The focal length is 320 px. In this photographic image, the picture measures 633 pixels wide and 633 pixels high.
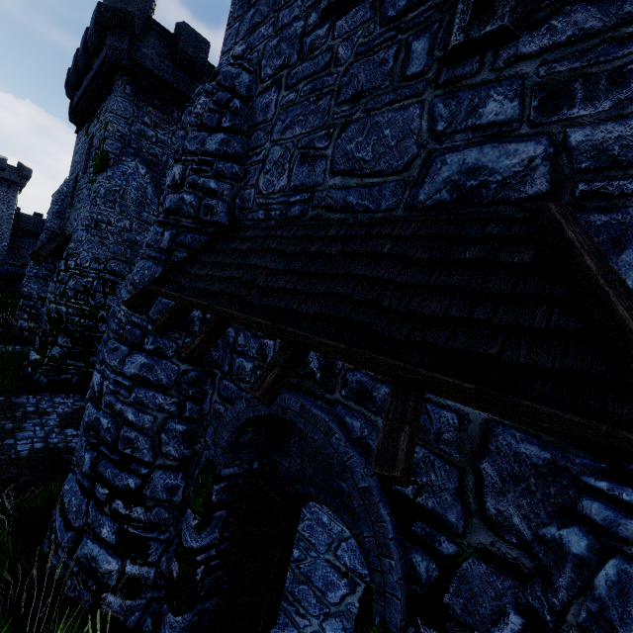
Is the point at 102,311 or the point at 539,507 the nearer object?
the point at 539,507

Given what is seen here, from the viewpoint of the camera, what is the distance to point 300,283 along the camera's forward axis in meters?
3.11

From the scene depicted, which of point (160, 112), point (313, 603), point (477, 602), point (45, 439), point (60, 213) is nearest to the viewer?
point (477, 602)

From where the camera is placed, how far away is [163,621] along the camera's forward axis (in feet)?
16.1

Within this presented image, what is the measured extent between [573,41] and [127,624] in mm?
8899

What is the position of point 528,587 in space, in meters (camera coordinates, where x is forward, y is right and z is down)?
(2.15, 1.44, 1.84)

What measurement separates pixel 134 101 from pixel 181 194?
13.0 metres

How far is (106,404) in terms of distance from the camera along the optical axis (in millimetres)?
5527

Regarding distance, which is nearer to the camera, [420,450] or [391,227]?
[420,450]

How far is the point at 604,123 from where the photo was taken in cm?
222

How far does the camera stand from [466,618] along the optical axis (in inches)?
93.7

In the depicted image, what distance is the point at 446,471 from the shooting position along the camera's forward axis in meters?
2.61

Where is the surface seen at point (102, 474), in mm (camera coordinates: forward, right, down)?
(5316, -3597, 2650)

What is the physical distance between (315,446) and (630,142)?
15.5 ft

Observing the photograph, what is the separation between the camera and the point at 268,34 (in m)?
5.56

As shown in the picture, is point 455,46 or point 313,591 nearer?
point 455,46

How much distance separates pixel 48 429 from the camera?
32.6 feet

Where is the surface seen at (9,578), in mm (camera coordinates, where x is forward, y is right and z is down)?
(4727, -4586, 3907)

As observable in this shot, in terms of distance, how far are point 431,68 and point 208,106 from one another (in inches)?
172

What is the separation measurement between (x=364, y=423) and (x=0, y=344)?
71.1ft

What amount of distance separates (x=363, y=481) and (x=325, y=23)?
594cm

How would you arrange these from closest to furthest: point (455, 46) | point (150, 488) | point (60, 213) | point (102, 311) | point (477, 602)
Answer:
1. point (477, 602)
2. point (455, 46)
3. point (150, 488)
4. point (102, 311)
5. point (60, 213)

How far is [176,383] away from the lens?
17.6ft
